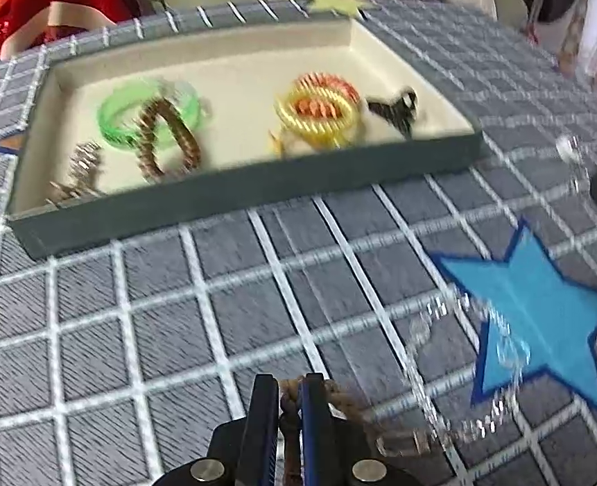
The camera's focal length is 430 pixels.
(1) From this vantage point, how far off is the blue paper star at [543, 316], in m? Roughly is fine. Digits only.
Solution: 0.21
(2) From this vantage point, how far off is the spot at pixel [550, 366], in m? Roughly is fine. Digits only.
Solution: 0.19
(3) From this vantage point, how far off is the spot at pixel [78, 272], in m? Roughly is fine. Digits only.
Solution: 0.21
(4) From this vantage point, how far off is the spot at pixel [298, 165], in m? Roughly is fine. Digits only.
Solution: 0.23
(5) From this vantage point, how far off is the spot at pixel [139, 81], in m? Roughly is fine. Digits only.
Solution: 0.34
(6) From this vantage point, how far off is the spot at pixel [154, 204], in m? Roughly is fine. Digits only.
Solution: 0.21
